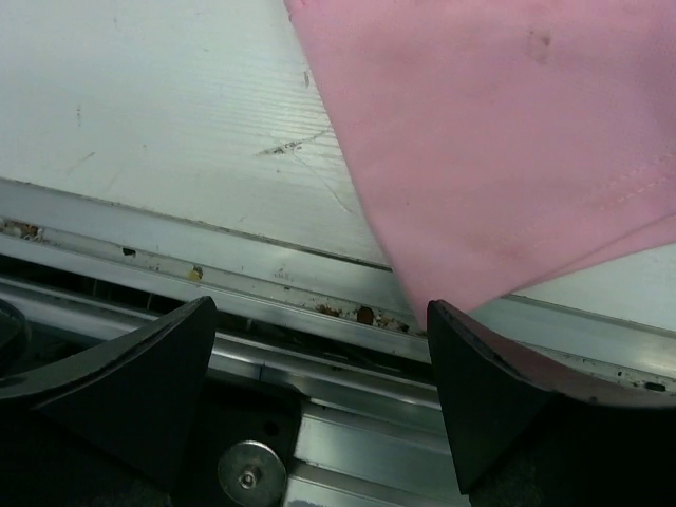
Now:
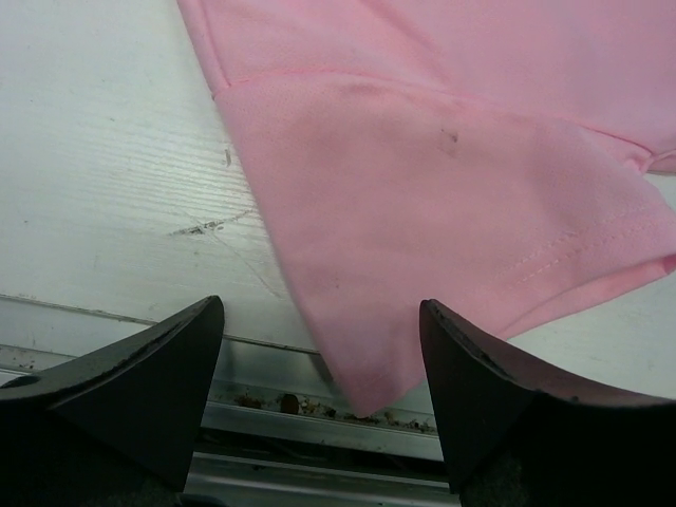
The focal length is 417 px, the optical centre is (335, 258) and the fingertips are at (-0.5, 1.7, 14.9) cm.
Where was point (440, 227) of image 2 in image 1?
[522, 142]
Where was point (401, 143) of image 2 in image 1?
[482, 51]
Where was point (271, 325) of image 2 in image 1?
[345, 239]
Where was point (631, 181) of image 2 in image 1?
out of view
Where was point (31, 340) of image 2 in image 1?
[155, 246]
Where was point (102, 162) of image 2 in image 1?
[199, 90]
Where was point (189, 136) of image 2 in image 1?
[271, 61]
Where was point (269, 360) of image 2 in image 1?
[346, 273]
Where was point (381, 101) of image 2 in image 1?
[461, 5]
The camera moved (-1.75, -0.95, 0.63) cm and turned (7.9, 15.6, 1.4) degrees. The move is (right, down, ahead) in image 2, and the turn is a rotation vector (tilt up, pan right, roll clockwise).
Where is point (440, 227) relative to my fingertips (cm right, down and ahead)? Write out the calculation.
In image 1: (522, 142)
Lens distortion: small
With the camera's turn undone = (522, 142) rotated by (-7.9, -15.6, -1.4) degrees = (393, 206)
Parallax in x = 393 - 440 = -47 px
Pixels from centre = 393 - 335 = 58 px
Depth = (focal length × move right - pixels from centre × move ahead) / parallax = (417 × (-1.75) - 58 × 0.63) / (-47) = (-729.75 - 36.54) / (-47) = -766.29 / (-47) = 16.3 cm
Right of the camera = (x - centre x) × depth / focal length = (440 - 335) × 16.3 / 417 = 4.1 cm
Down from the camera = (y - centre y) × depth / focal length = (227 - 258) × 16.3 / 417 = -1.2 cm
From the fingertips = (right, down, depth) - fingertips = (4.1, -1.2, 16.3) - (-0.5, 1.7, 14.9) = (4.6, -2.9, 1.4) cm
If I closed now, would that point be between the fingertips? no
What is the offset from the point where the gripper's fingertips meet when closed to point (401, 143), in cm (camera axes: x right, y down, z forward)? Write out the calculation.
In image 1: (482, 51)
Lens distortion: small
With the camera's turn undone = (482, 51) rotated by (-7.9, -15.6, -1.4) degrees = (354, 125)
Parallax in x = 354 - 401 = -47 px
Pixels from centre = 354 - 335 = 19 px
Depth = (focal length × move right - pixels from centre × move ahead) / parallax = (417 × (-1.75) - 19 × 0.63) / (-47) = (-729.75 - 11.97) / (-47) = -741.72 / (-47) = 15.8 cm
Right of the camera = (x - centre x) × depth / focal length = (401 - 335) × 15.8 / 417 = 2.5 cm
Down from the camera = (y - centre y) × depth / focal length = (143 - 258) × 15.8 / 417 = -4.4 cm
From the fingertips = (right, down, depth) - fingertips = (2.5, -4.4, 15.8) - (-0.5, 1.7, 14.9) = (3.0, -6.1, 0.9) cm
If I closed now, would that point be between the fingertips? no
